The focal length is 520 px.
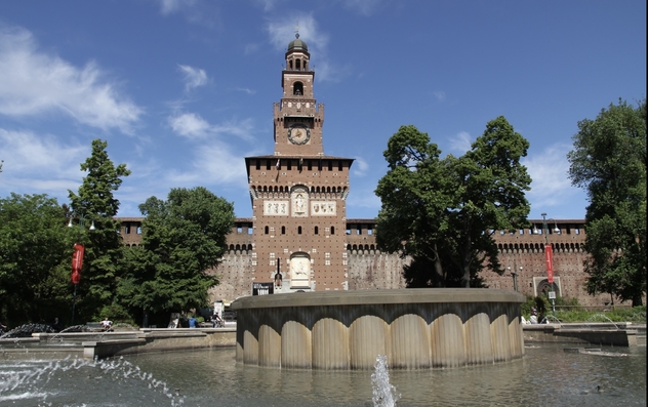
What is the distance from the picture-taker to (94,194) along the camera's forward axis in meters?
34.1

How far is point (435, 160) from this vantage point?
3346 centimetres

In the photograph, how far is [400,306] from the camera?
11.2m

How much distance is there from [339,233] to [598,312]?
73.9ft

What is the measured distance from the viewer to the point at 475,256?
117 feet

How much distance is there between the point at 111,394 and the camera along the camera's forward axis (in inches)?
361

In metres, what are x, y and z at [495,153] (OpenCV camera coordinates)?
(10.35, -3.03, 31.49)

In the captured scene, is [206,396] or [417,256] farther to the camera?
[417,256]

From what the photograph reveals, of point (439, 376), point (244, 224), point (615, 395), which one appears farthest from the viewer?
point (244, 224)

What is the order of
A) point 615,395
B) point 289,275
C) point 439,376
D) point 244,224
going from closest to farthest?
point 615,395, point 439,376, point 289,275, point 244,224

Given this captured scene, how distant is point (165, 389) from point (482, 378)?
19.3 ft

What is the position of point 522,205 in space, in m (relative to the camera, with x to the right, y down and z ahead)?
(11.87, 0.12, 31.27)

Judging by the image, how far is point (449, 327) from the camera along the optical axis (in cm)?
1132

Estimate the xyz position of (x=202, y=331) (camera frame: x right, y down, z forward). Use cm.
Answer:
(-465, 490, 1996)

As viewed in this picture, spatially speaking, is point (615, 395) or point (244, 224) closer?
point (615, 395)

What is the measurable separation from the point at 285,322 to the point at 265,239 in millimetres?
34809

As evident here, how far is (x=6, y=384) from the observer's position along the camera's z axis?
33.4ft

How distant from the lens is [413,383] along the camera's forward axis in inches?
375

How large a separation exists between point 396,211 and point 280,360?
2281 cm

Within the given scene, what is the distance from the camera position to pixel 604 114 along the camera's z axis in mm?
34004

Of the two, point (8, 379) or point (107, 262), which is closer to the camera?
point (8, 379)

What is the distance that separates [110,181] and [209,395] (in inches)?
1161

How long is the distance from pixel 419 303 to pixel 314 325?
2356 mm
